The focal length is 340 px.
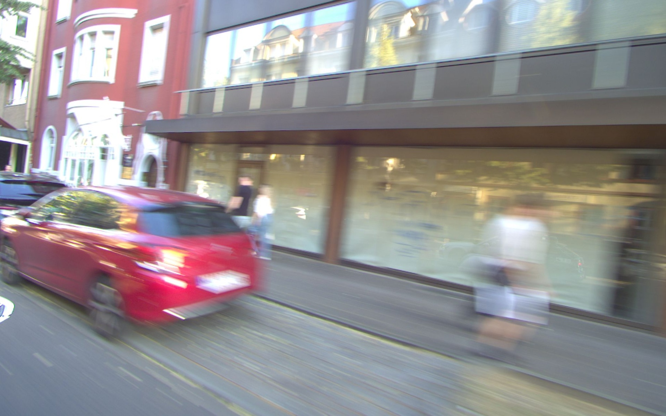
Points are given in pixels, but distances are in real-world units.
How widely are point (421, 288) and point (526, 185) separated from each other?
2637mm

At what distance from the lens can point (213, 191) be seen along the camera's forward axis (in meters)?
10.5

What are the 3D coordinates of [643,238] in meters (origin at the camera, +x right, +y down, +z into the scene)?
(5.36, 0.35, 5.94)

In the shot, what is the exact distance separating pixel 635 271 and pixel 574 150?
2671mm

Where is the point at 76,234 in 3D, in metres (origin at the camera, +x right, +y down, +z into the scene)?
(-2.80, 0.18, 3.71)

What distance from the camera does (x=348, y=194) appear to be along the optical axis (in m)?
7.96

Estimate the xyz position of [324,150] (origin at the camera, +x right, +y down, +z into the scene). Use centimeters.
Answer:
(-25, -158, 841)

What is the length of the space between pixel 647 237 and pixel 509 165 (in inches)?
101

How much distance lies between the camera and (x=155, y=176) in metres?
12.5

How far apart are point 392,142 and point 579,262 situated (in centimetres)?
391

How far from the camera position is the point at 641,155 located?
5.68 m

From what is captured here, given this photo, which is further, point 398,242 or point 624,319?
point 398,242

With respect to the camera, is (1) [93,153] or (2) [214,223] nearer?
(2) [214,223]

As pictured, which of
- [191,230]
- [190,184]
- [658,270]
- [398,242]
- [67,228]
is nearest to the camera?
[191,230]

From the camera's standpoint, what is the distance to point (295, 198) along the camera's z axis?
29.0ft

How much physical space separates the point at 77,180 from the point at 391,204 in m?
14.9

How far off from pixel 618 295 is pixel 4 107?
29.6 m

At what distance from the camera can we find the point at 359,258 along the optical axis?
308 inches

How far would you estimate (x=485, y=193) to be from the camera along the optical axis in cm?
649

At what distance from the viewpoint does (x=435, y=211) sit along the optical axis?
6.96 metres

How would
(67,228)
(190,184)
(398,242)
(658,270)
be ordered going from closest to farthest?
(67,228), (658,270), (398,242), (190,184)

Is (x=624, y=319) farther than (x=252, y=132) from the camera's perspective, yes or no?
No

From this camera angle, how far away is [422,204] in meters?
7.12
